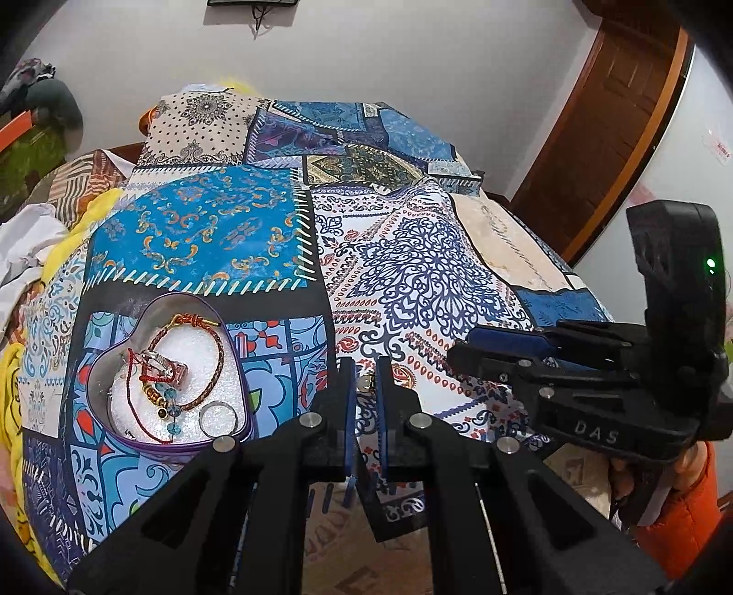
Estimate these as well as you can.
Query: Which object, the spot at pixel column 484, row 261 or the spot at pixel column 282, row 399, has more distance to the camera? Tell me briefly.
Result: Looks like the spot at pixel column 484, row 261.
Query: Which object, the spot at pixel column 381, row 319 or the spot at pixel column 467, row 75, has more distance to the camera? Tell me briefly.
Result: Looks like the spot at pixel column 467, row 75.
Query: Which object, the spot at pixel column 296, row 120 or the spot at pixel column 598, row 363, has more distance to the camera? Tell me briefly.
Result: Looks like the spot at pixel column 296, row 120.
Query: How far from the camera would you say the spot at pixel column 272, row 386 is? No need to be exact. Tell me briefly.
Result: Looks like 0.16 m.
